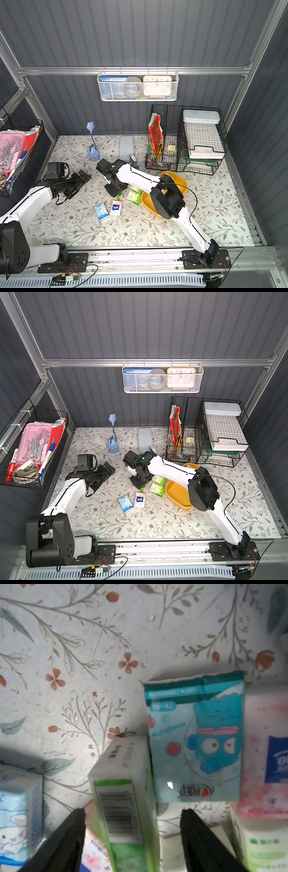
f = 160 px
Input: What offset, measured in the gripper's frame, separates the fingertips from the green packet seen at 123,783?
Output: Left: 0.006 metres, up: 0.031 metres and back: 0.006 metres.
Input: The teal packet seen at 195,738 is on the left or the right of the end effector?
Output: Right.
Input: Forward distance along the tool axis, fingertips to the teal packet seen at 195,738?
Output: About 0.018 metres.
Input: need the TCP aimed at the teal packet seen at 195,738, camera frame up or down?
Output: Up.
